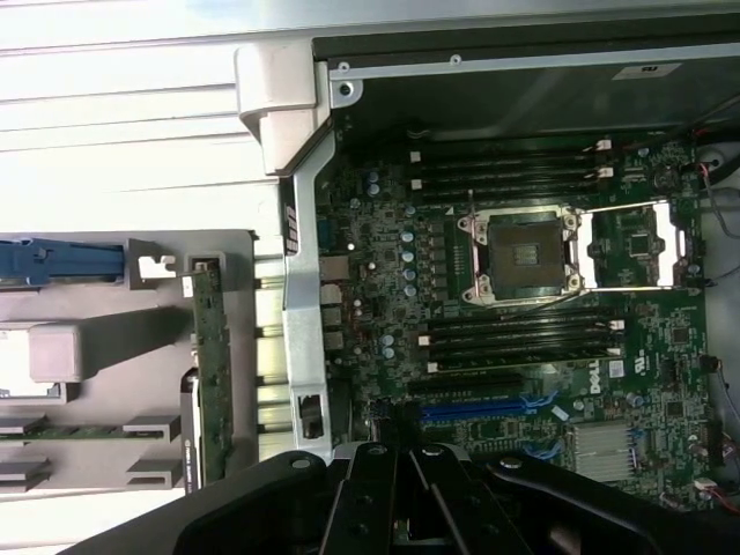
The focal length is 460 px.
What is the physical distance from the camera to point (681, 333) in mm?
356

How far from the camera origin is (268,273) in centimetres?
37.0

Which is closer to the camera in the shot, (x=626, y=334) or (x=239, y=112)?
(x=239, y=112)

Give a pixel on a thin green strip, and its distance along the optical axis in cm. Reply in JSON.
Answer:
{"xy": [212, 357], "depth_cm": 30.7}

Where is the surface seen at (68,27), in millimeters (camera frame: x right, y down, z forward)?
(-241, -206, 362)

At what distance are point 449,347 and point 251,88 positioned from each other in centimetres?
23.0

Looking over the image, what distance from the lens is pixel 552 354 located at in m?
0.35

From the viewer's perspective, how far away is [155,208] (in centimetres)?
36.8

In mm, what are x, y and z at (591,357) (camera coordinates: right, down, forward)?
(168, 57, 343)

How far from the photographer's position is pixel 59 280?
10.37 inches

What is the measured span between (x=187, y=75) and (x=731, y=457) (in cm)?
53.3

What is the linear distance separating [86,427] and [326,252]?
0.785 feet

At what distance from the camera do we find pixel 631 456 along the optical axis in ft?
1.17

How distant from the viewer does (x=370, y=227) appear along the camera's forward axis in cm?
34.9

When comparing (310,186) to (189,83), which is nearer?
(310,186)

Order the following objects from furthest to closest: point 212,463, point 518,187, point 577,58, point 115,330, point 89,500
point 89,500 → point 518,187 → point 212,463 → point 115,330 → point 577,58

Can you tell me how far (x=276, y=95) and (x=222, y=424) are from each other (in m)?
0.23

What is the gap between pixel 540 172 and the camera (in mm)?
348
